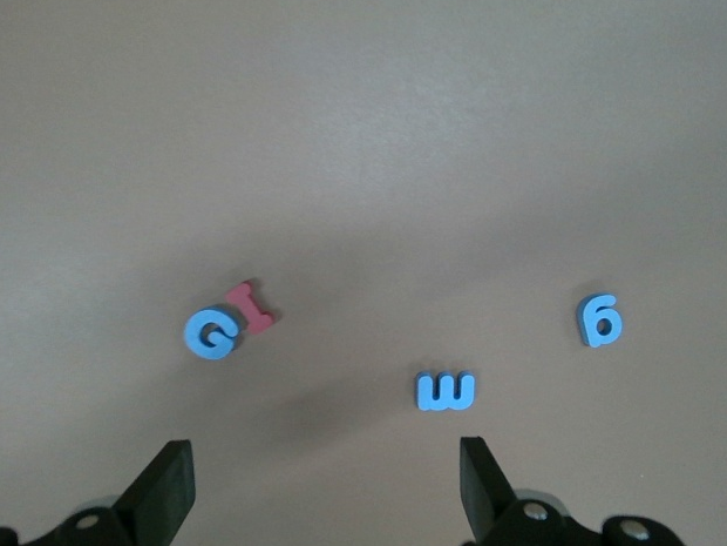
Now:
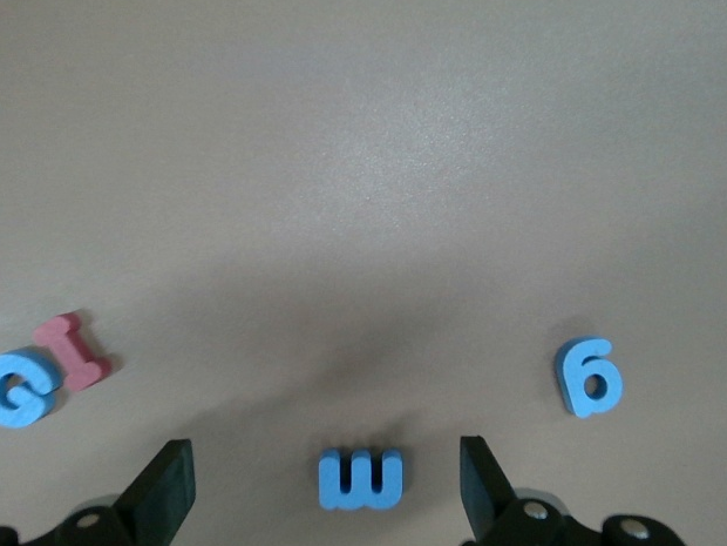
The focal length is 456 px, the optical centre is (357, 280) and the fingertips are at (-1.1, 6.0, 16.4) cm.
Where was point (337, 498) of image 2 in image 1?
[430, 403]
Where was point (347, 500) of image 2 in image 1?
[437, 404]
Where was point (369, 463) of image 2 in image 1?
[452, 379]
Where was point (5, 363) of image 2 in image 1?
[207, 315]
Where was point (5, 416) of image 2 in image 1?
[207, 351]
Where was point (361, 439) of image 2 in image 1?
[444, 364]
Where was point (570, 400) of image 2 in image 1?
[586, 337]
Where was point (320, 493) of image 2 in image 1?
[418, 400]
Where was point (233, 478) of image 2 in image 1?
[358, 391]
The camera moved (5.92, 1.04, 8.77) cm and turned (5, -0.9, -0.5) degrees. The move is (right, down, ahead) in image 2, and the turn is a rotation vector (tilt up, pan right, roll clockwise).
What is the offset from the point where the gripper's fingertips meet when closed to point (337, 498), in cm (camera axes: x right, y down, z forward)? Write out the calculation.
Match in image 1: (430, 403)
Lens distortion: small
Corrected for the turn = (430, 403) rotated by (-5, 0.9, 0.5) degrees = (438, 448)
Parallax in x = 438 - 337 = 101 px
Pixels from centre = 438 - 357 = 81 px
Depth = (focal length * move right - pixels from centre * move ahead) / parallax = (456 * 5.92 - 81 * 8.77) / 101 = (2699.52 - 710.37) / 101 = 1989.15 / 101 = 19.7 cm
Right of the camera = (x - centre x) * depth / focal length = (337 - 357) * 19.7 / 456 = -0.9 cm
Down from the camera = (y - centre y) * depth / focal length = (498 - 280) * 19.7 / 456 = 9.4 cm
From the fingertips = (right, down, depth) - fingertips = (-0.9, 9.4, 19.7) - (-1.1, 6.0, 16.4) = (0.2, 3.4, 3.3) cm
Between the fingers? no
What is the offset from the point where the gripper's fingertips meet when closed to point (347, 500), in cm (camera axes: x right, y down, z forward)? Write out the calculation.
Match in image 1: (437, 404)
Lens distortion: small
Corrected for the turn = (437, 404) rotated by (-5, 0.9, 0.5) degrees = (445, 449)
Parallax in x = 445 - 347 = 98 px
Pixels from centre = 445 - 357 = 88 px
Depth = (focal length * move right - pixels from centre * move ahead) / parallax = (456 * 5.92 - 88 * 8.77) / 98 = (2699.52 - 771.76) / 98 = 1927.76 / 98 = 19.7 cm
Right of the camera = (x - centre x) * depth / focal length = (347 - 357) * 19.7 / 456 = -0.4 cm
Down from the camera = (y - centre y) * depth / focal length = (500 - 280) * 19.7 / 456 = 9.5 cm
From the fingertips = (right, down, depth) - fingertips = (-0.4, 9.5, 19.7) - (-1.1, 6.0, 16.4) = (0.7, 3.5, 3.3) cm
Between the fingers? no
